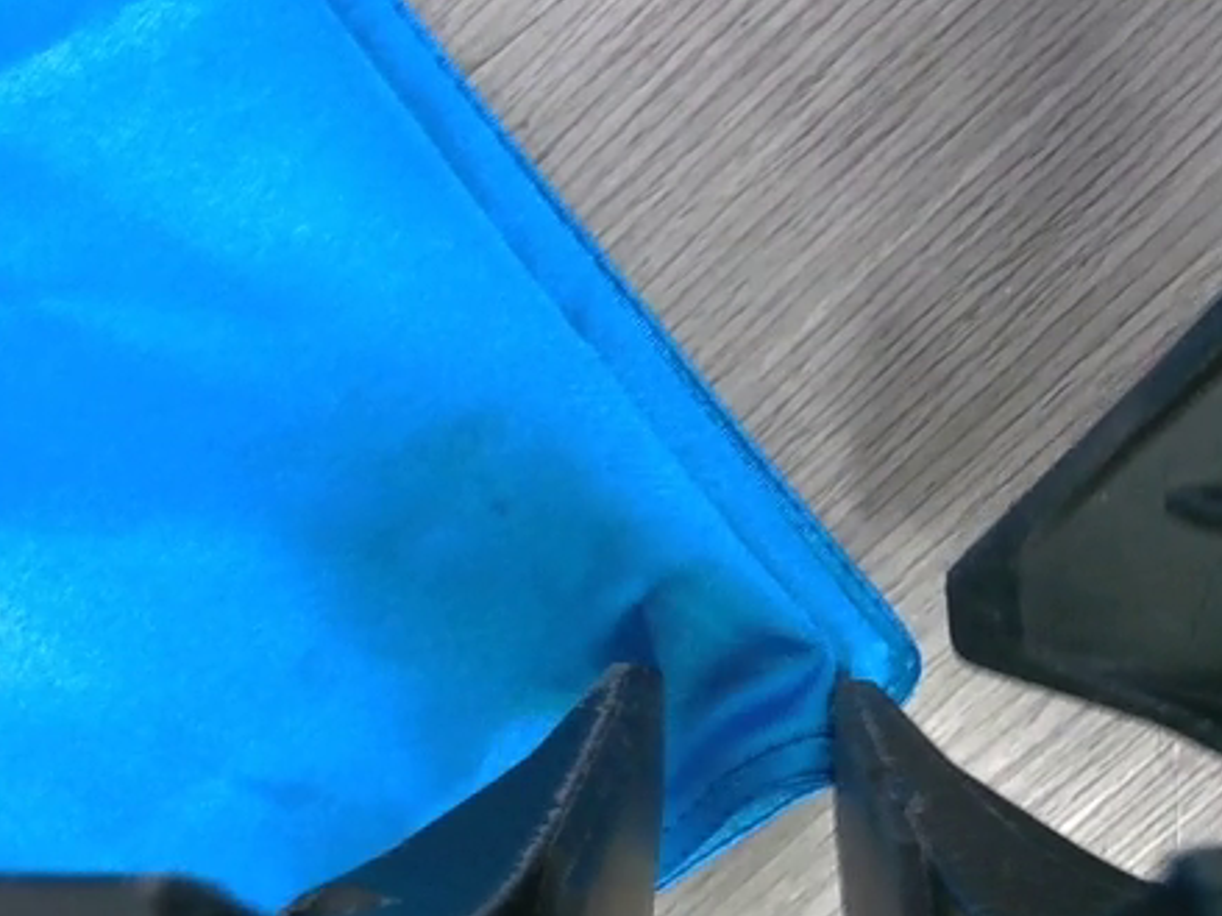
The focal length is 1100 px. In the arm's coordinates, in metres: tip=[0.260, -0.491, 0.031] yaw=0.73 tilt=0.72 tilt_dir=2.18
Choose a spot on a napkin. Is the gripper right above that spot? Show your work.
Napkin: pixel (293, 452)
Spot straight below the gripper: (740, 688)
Error right in the image ≈ -0.059 m
Error up in the image ≈ 0.034 m
Image right, in the arm's axes = (cos(yaw), sin(yaw)) = (cos(0.73), sin(0.73)) = (0.745, 0.667)
Image up, in the arm's axes = (-sin(yaw), cos(yaw)) = (-0.667, 0.745)
Move = error right · image right + error up · image up = -0.059 · (0.745, 0.667) + 0.034 · (-0.667, 0.745) = (-0.067, -0.014) m
Goal = tip + move = (0.260, -0.491) + (-0.067, -0.014) = (0.193, -0.505) m
Length of the move = √((-0.067)² + (-0.014)²) = 0.068 m
Lined up (within 0.02 m)? 0.068 ≥ 0.02, so no
